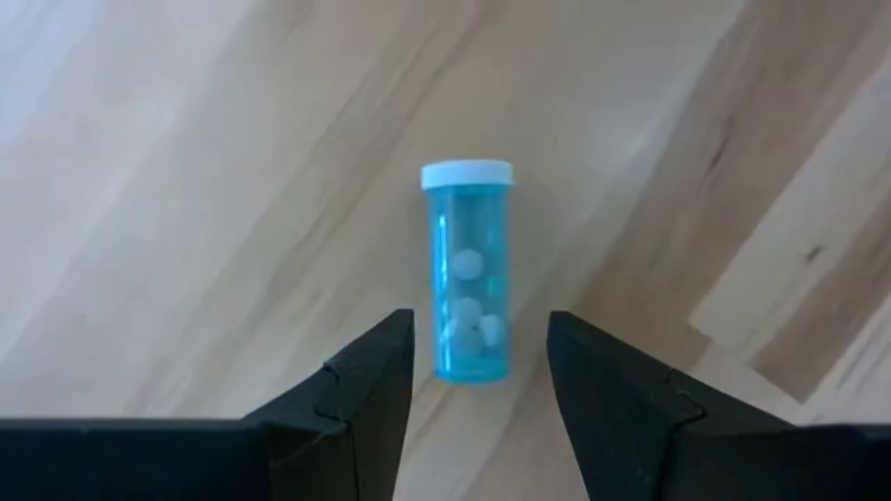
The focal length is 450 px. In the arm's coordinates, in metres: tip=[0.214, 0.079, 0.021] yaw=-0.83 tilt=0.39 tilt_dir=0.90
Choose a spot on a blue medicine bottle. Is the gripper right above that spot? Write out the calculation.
Blue medicine bottle: pixel (469, 273)
Going straight down, the gripper lands at: (488, 323)
Offset right in the image ~ -0.006 m
Offset up in the image ~ 0.015 m
Image right, in the arm's axes = (cos(yaw), sin(yaw)) = (cos(-0.83), sin(-0.83)) = (0.675, -0.738)
Image up, in the arm's axes = (-sin(yaw), cos(yaw)) = (0.738, 0.675)
Move = offset right * image right + offset up * image up = -0.006 * (0.675, -0.738) + 0.015 * (0.738, 0.675) = (0.007, 0.015) m
New position = tip + move = (0.214, 0.079) + (0.007, 0.015) = (0.221, 0.094) m
Length of the move = sqrt(0.007**2 + 0.015**2) = 0.017 m
Lined up (within 0.02 m)? 0.017 < 0.02, so yes
